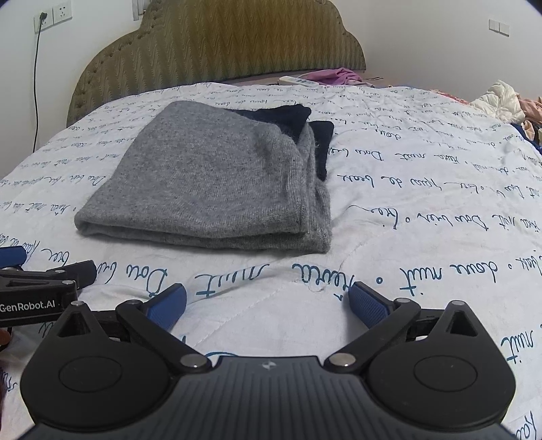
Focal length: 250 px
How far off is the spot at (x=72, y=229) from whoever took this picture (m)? 0.193 m
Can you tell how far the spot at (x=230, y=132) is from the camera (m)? 0.259 m
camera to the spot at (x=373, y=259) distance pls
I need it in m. 0.161 m
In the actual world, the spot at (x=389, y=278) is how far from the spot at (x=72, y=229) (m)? 0.275 m
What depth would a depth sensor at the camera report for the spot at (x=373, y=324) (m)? 0.100 m
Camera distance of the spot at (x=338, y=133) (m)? 0.342 m
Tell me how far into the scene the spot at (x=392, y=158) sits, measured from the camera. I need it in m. 0.286 m
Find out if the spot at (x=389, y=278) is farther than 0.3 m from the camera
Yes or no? No
